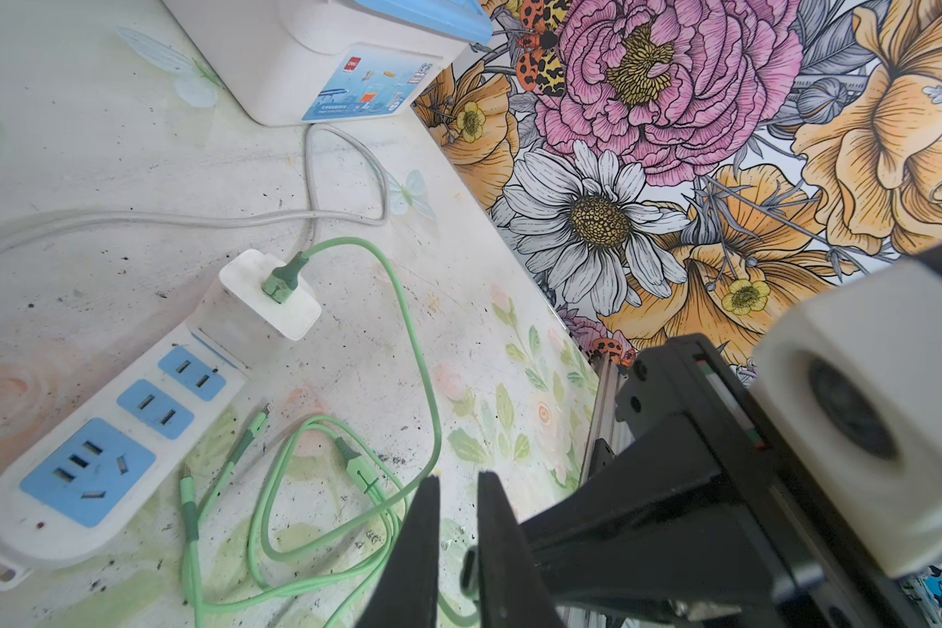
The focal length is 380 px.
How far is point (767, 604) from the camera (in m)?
0.10
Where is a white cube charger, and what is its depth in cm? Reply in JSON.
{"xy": [261, 307], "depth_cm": 21.7}
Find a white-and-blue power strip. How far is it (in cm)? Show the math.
Pixel: (110, 442)
Endpoints: (100, 388), (174, 467)
Size in pixels = sqrt((174 - 100)**2 + (467 - 388)**2) = 108 px
Actual size ~ 5.4 cm
Depth = focal length * actual size / size in pixels = 380 * 5.4 / 108 = 19.0 cm
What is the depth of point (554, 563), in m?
0.11
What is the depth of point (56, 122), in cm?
26.5
